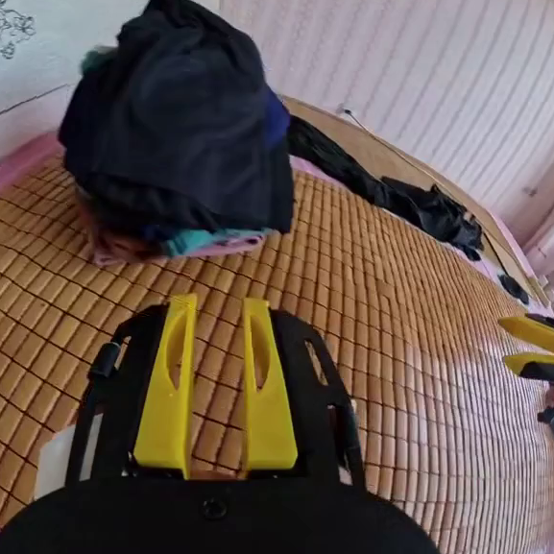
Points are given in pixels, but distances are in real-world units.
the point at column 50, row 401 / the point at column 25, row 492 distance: 3.8 in
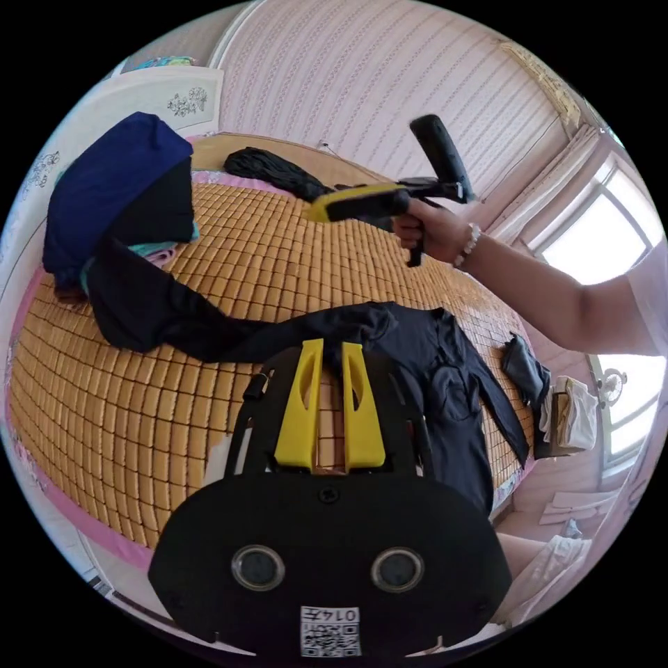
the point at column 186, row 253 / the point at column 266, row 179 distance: 18.1 in
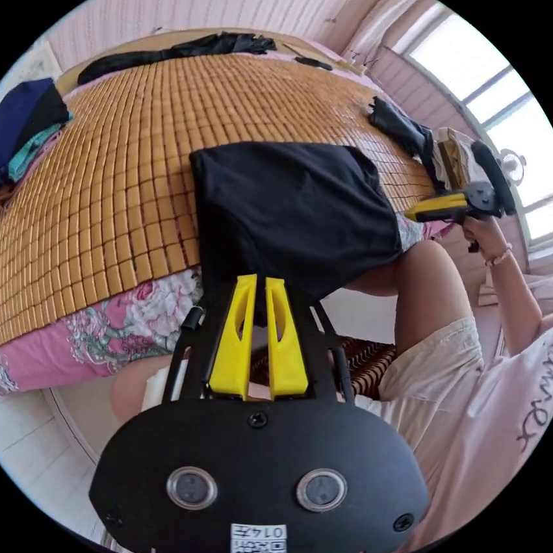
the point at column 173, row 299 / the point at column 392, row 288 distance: 21.6 in
